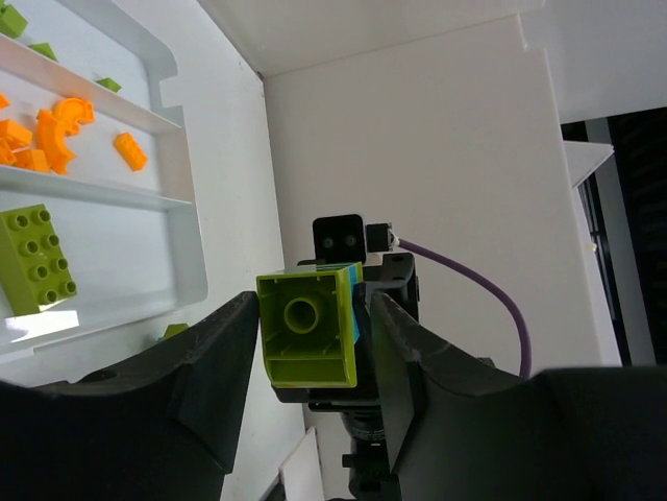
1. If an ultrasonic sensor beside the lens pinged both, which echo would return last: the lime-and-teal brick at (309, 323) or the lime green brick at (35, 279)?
The lime green brick.
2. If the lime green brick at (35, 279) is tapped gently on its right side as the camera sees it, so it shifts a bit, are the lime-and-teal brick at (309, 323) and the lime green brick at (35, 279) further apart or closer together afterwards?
Further apart.
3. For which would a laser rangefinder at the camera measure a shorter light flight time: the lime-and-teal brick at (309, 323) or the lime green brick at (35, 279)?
The lime-and-teal brick.
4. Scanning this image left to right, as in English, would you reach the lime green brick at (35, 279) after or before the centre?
Before.
